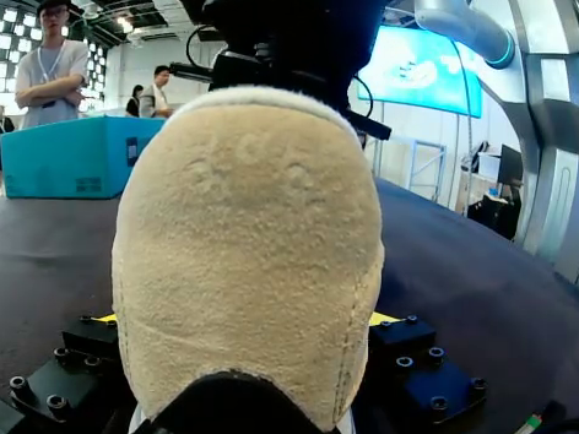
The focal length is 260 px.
Input: Looking at this photo, what's the depth of point (182, 378)? [millimeters] A rough figure will do.
Output: 42 mm
Input: I need to know if point (200, 71) is closer than 60 mm to the camera. Return a boolean.
Output: false
Input: I'd like the distance from the camera to point (103, 210). [millimeters] A rough figure will do.
Output: 303 mm
Input: Work out how far point (406, 83) is from the camera's viewpoint. [millimeters] A rough figure will do.
Output: 1627 mm
Input: Estimate how far from the lens point (463, 147) is. [millimeters] A rough figure will do.
Output: 2573 mm
Input: Point (454, 204) is it farther from camera than point (48, 224)? Return a boolean.
Output: true
